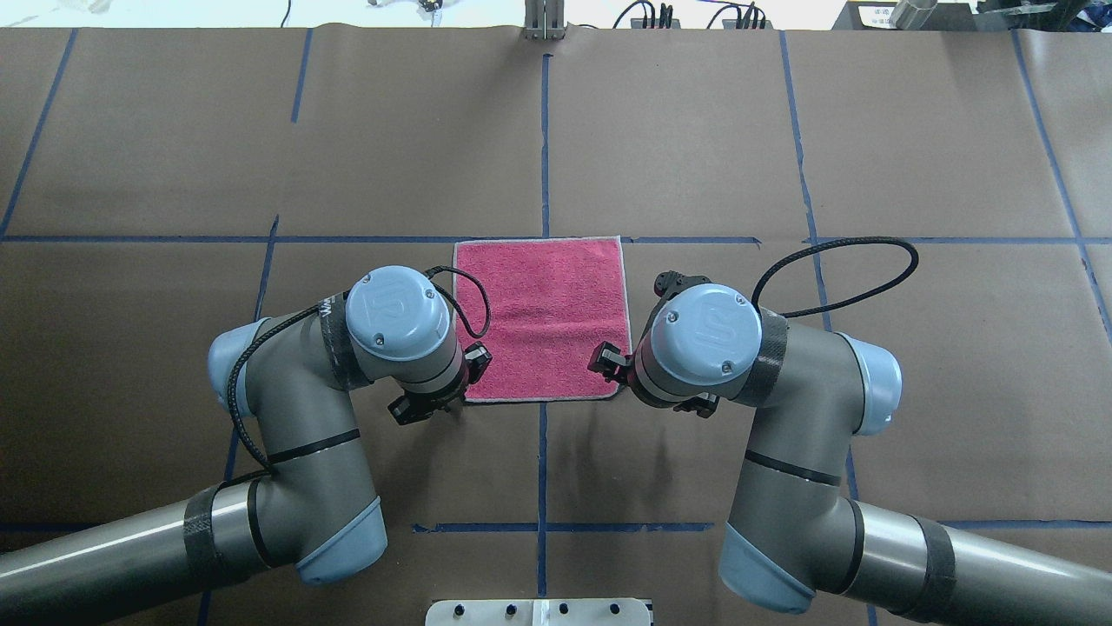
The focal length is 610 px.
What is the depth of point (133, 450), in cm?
78.6
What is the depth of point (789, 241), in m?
0.90
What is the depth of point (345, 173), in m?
0.94
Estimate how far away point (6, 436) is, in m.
0.79
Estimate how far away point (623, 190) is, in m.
0.93
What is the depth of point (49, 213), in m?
0.90
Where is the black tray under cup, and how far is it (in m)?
(856, 16), 1.101 m
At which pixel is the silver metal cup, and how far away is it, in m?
(908, 15), 1.078 m
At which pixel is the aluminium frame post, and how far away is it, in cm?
(543, 19), 98.9 cm
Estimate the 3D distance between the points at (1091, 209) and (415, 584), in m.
1.11
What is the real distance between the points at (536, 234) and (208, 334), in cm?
47.7
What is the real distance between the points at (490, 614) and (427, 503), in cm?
15.1
